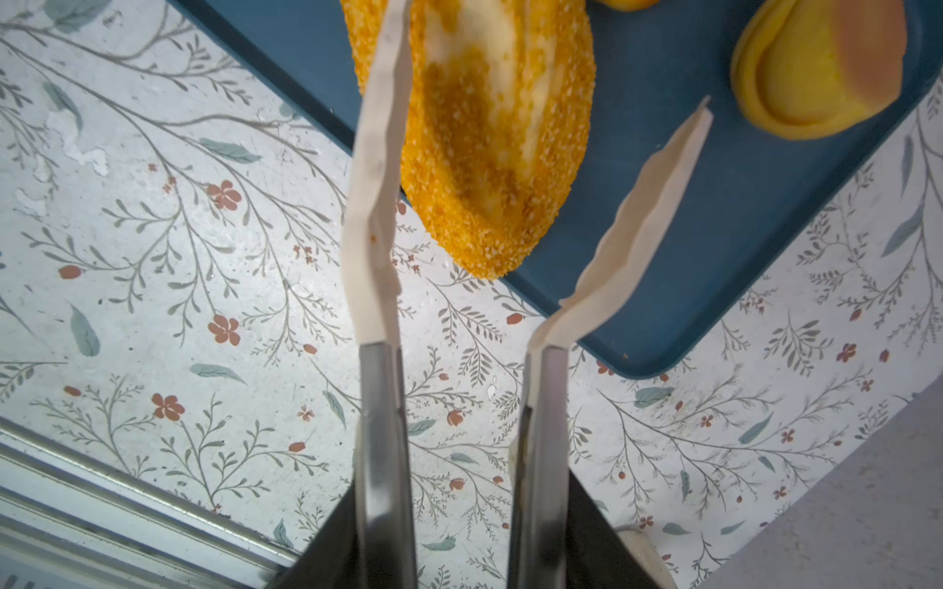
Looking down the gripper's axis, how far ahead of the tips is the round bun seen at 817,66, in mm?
89 mm from the fingertips.

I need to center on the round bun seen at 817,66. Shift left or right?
Right, no doubt.

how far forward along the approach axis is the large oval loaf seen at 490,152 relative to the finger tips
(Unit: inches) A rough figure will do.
3 in.

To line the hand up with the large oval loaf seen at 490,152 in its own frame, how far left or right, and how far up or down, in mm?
Move 10 mm to the right and 74 mm up.

